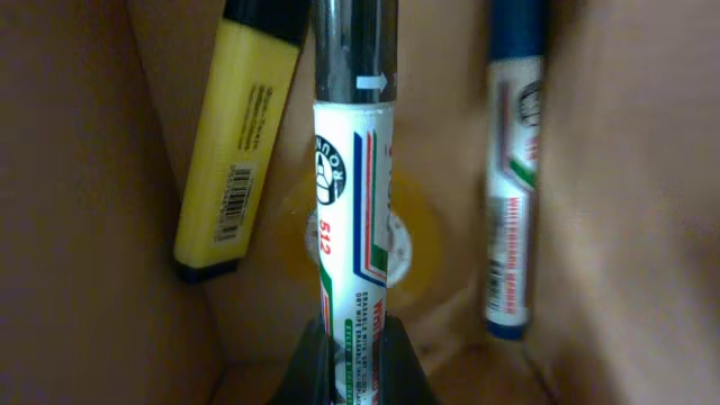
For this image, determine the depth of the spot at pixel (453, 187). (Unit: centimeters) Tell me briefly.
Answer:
The depth of the spot at pixel (453, 187) is 13.9 cm.
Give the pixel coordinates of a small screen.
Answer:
I'd need a view that shows the small screen, and this one doesn't.
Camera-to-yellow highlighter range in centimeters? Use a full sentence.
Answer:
In camera coordinates, the yellow highlighter has a depth of 11.8 cm.
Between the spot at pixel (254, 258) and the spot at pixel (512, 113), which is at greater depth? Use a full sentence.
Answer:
Of the spot at pixel (254, 258) and the spot at pixel (512, 113), the more distant from the viewpoint is the spot at pixel (254, 258).
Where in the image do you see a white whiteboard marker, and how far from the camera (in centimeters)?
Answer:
(351, 203), 6.7 cm
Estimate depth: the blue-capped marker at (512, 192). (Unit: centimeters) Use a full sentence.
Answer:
Seen from the camera, the blue-capped marker at (512, 192) lies at a depth of 12.4 cm.
